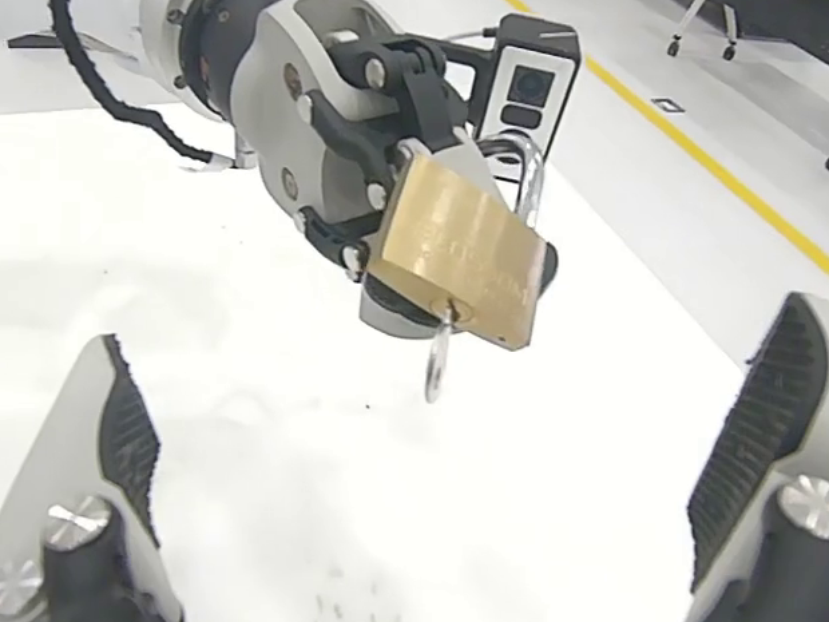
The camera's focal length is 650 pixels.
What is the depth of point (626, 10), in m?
3.689
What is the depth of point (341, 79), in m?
0.189
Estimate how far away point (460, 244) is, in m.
0.155
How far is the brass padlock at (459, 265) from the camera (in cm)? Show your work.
True size ≈ 3.5 cm
Endpoints: (431, 314), (499, 196)
Apparent size = √((499 - 431)² + (314 - 196)²) = 136 px
Distance = focal length · true size / apparent size = 650 · 3.5 / 136 = 16.7 cm
